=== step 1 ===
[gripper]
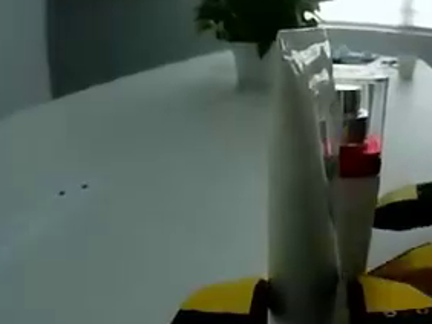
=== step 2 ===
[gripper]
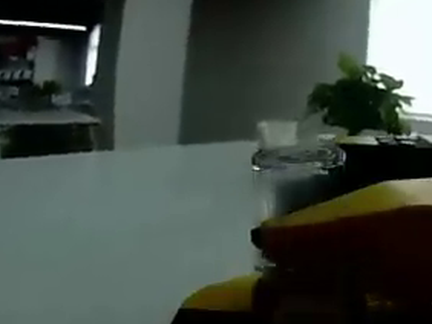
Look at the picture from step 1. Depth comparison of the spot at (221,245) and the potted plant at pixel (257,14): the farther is the potted plant at pixel (257,14).
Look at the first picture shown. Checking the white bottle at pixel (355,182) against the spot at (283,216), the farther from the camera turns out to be the white bottle at pixel (355,182).
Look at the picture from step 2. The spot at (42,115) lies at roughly 2572 mm from the camera.
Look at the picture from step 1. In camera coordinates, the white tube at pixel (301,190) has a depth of 78 mm.
